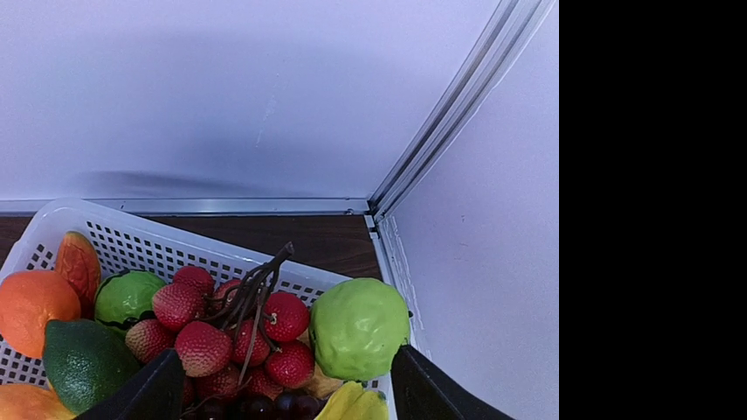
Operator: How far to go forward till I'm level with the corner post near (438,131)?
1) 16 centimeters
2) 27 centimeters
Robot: 2) 27 centimeters
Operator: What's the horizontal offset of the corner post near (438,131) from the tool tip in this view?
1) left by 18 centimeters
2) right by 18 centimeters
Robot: 2) right by 18 centimeters
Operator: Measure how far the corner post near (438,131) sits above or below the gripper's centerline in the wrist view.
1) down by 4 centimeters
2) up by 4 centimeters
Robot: 2) up by 4 centimeters
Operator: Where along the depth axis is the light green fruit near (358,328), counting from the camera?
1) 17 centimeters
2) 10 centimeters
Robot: 1) 17 centimeters
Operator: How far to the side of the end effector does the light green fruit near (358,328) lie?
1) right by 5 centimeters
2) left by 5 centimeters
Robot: 1) right by 5 centimeters
